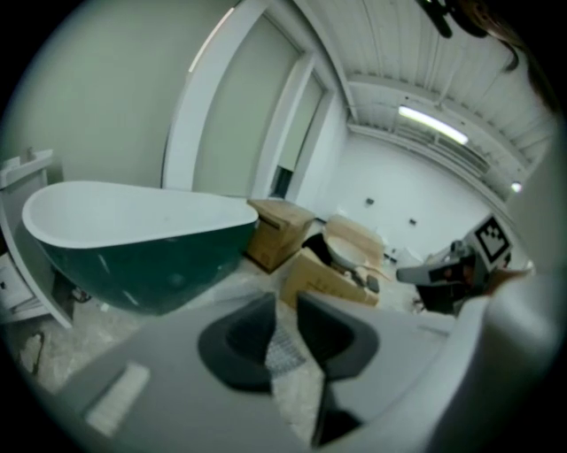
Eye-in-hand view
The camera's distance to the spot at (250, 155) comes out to 1.273 meters.
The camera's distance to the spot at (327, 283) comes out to 0.721 meters.
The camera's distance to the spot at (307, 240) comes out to 0.983 meters.
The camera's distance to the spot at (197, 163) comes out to 0.899 meters.
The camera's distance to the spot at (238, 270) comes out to 1.067 meters.
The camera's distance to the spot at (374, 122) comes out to 2.248 meters.
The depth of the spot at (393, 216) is 2.487 meters.
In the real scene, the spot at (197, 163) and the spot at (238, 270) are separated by 0.945 meters, point to point.
